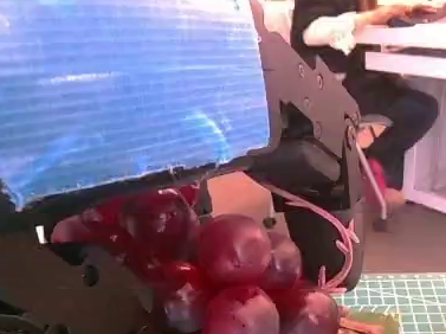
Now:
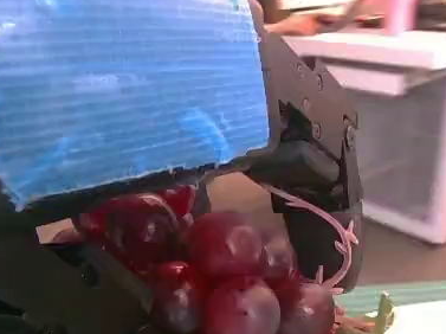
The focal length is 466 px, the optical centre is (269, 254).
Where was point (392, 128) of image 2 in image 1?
out of view
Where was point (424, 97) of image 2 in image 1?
out of view
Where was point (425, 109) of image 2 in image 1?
out of view
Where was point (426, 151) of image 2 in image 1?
out of view
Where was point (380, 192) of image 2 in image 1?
out of view
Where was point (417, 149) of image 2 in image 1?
out of view
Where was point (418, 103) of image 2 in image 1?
out of view
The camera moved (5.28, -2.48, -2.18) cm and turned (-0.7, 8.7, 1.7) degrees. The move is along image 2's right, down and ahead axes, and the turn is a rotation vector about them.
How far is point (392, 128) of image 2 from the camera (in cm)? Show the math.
Match in image 1: out of view, so can't triangulate
Depth ≈ 161.1 cm
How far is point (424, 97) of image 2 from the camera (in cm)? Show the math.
Match in image 1: out of view, so can't triangulate
Depth ≈ 148.3 cm
